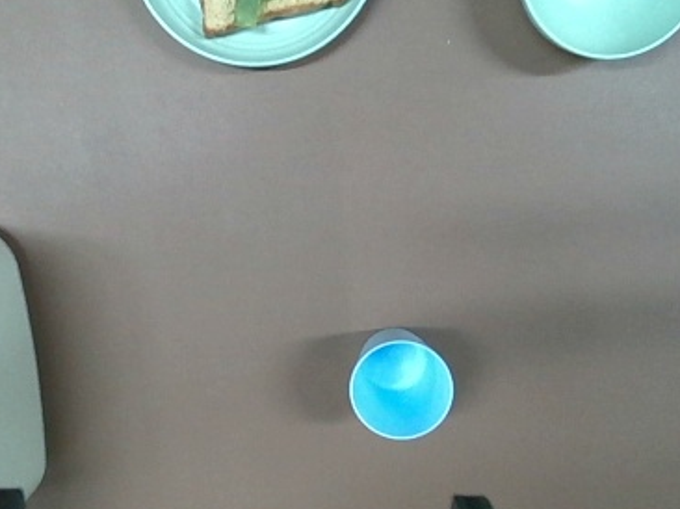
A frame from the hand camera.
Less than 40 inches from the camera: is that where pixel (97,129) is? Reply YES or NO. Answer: YES
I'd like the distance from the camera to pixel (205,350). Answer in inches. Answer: about 24 inches
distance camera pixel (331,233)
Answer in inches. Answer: about 24 inches
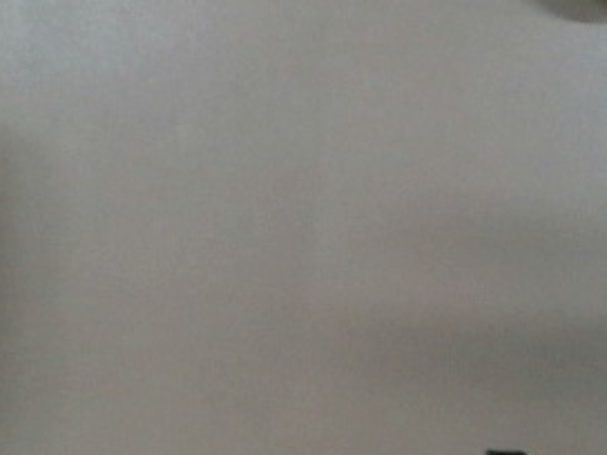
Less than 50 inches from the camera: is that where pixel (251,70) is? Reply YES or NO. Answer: YES
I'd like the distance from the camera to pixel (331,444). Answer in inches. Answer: about 25 inches
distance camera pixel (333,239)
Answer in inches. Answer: about 24 inches
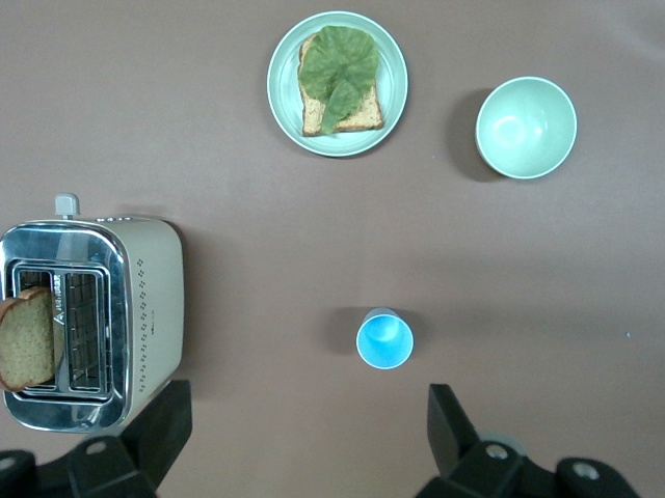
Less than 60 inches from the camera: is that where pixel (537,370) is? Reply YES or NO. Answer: YES
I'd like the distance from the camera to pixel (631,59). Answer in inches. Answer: about 23 inches
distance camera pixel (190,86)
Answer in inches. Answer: about 23 inches
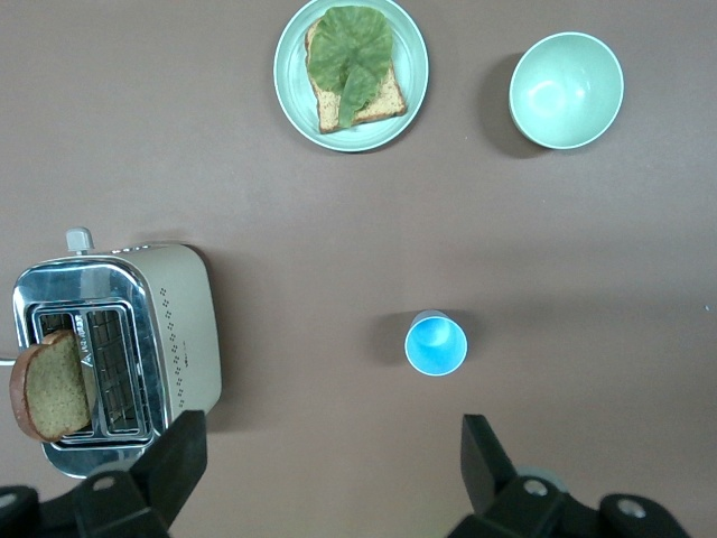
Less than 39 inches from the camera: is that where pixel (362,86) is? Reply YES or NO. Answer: YES
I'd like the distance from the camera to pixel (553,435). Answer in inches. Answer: about 25 inches
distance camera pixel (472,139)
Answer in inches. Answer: about 23 inches
